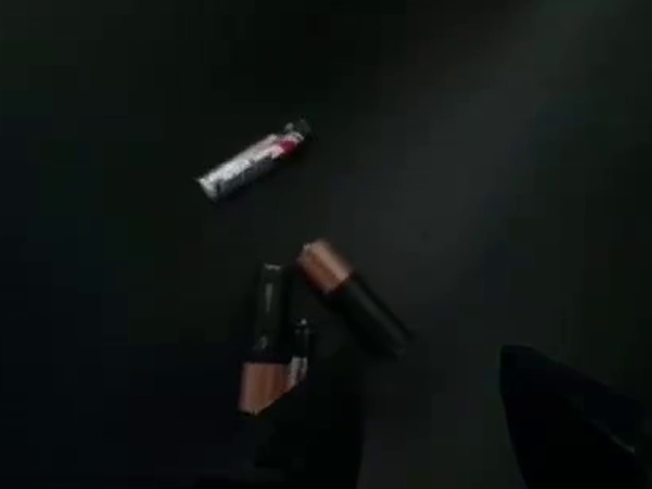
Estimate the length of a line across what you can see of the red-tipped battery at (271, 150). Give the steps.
True span ~ 4.4 cm
Opposite edges: (206, 192), (309, 127)
Span in pixels = sqrt((309 - 206)**2 + (192 - 127)**2) = 122 px
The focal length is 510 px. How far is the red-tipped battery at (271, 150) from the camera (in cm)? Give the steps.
Distance = focal length * true span / span in pixels = 510 * 4.4 / 122 = 18.4 cm
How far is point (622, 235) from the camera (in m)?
0.221
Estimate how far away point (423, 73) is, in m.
0.207
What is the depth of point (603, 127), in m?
0.224
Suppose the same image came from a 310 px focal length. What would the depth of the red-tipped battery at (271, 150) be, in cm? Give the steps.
Distance = focal length * true span / span in pixels = 310 * 4.4 / 122 = 11.2 cm
